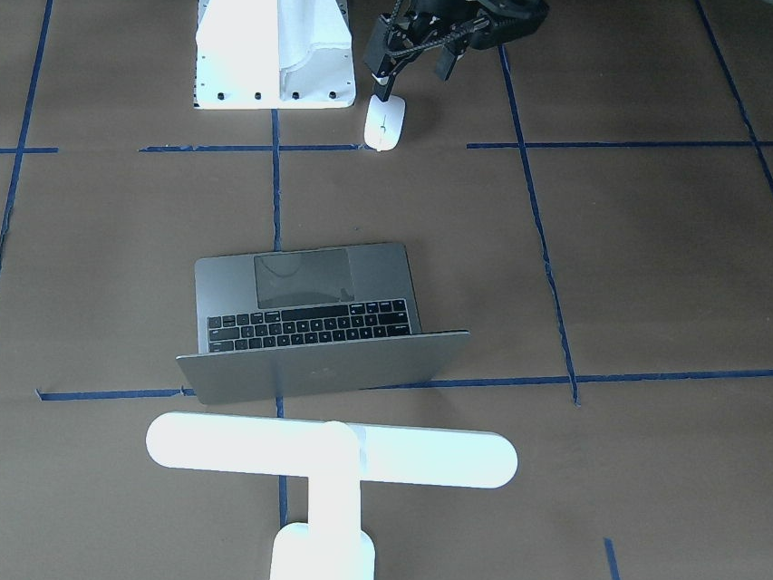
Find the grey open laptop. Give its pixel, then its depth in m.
(247, 336), 0.852 m
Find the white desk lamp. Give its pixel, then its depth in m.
(321, 578), 0.423 m
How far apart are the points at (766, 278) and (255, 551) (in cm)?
83.7
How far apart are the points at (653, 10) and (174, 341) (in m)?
1.072
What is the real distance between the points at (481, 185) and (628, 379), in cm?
36.2
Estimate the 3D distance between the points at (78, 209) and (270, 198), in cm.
28.6
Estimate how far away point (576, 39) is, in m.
1.125
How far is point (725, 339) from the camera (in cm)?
89.3
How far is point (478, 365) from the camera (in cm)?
85.8
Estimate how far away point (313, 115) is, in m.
1.024
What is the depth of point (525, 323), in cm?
88.9
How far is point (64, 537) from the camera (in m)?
0.751
